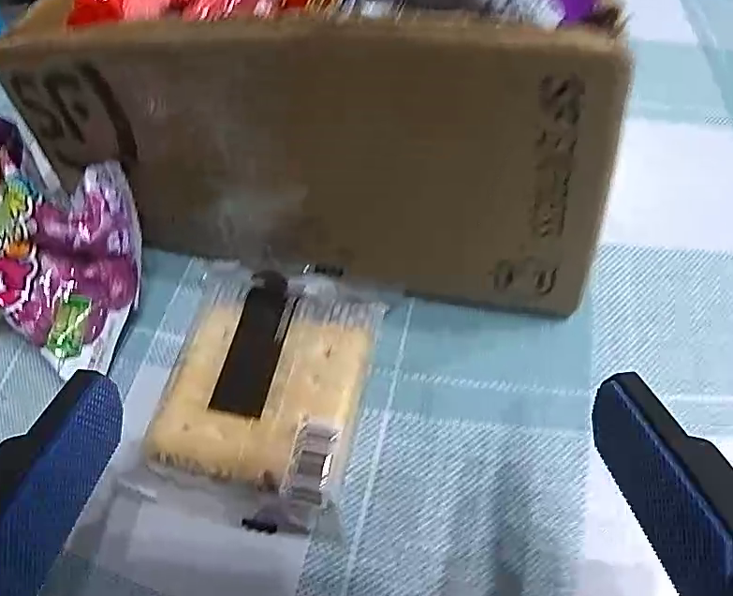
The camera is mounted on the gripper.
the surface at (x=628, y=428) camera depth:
4 inches
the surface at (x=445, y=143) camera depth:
6 inches
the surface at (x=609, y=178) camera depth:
6 inches
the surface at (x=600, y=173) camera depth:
6 inches
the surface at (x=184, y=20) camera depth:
6 inches
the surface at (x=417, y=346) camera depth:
8 inches
